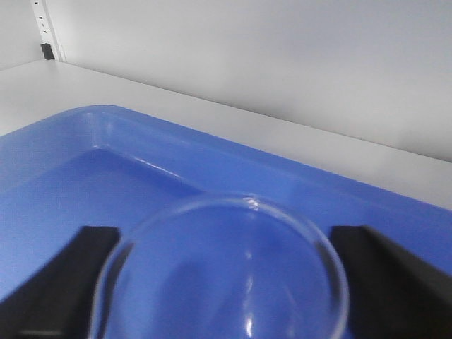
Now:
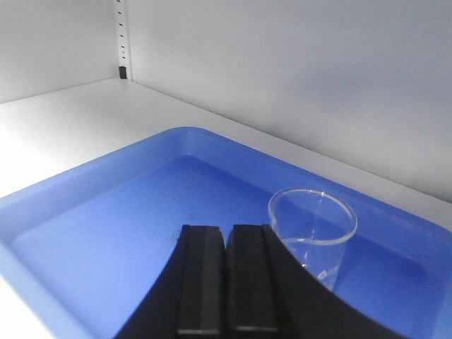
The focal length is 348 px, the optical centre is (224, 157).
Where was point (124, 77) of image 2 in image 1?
[51, 57]
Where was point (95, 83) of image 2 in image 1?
[12, 68]
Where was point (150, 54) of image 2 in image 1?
[74, 22]
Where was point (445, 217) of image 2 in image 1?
out of view
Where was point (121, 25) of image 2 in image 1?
out of view
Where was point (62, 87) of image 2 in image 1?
out of view
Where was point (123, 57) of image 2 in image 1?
[45, 31]
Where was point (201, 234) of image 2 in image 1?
on the gripper
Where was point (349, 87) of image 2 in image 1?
[323, 21]
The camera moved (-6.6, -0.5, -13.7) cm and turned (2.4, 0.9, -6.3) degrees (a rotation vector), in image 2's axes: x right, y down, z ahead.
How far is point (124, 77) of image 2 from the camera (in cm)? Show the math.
In image 1: (51, 57)
Lens distortion: small
With the camera's turn undone = (51, 57) rotated by (-2.4, -0.9, 6.3) degrees = (58, 53)
Shift in x = 58 - 124 = -66 px
Pixels from centre = 58 - 224 = -166 px
Depth = (focal length * move right - pixels from centre * move ahead) / shift = (348 * (-6.6) - (-166) * (-13.7)) / (-66) = (-2296.8 - 2274.2) / (-66) = -4571 / (-66) = 69.3 cm
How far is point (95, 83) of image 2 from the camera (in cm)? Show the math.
In image 1: (12, 68)
Lens distortion: small
With the camera's turn undone = (12, 68) rotated by (-2.4, -0.9, 6.3) degrees = (17, 60)
Shift in x = 17 - 95 = -78 px
Pixels from centre = 17 - 224 = -207 px
Depth = (focal length * move right - pixels from centre * move ahead) / shift = (348 * (-6.6) - (-207) * (-13.7)) / (-78) = (-2296.8 - 2835.9) / (-78) = -5132.7 / (-78) = 65.8 cm
